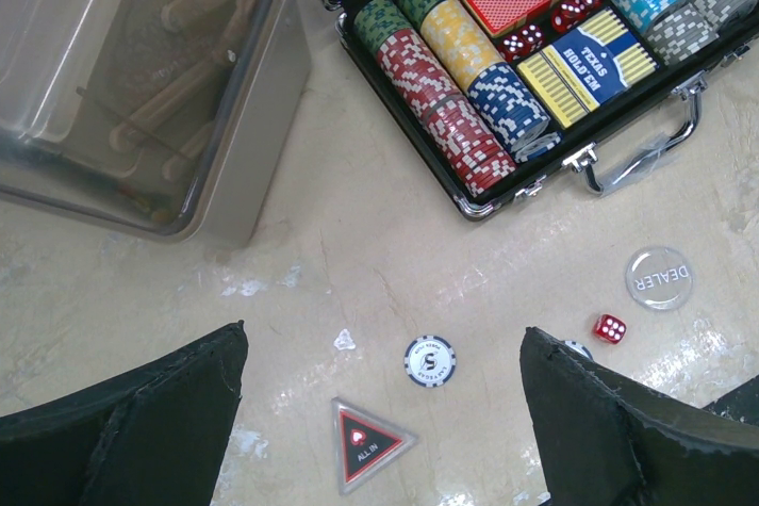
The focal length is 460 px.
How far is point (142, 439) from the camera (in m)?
0.087
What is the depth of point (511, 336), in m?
0.360
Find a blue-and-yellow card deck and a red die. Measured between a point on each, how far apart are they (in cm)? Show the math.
Blue-and-yellow card deck: at (597, 61), depth ≈ 36.1 cm
Red die: at (609, 330), depth ≈ 34.4 cm
Offset across the image ≈ 21.1 cm
Depth offset = 36.1 - 34.4 = 1.7 cm
Total distance = √(offset across the image² + depth offset²) = √(21.1² + 1.7²) = 21.2 cm
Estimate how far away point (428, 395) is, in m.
0.357
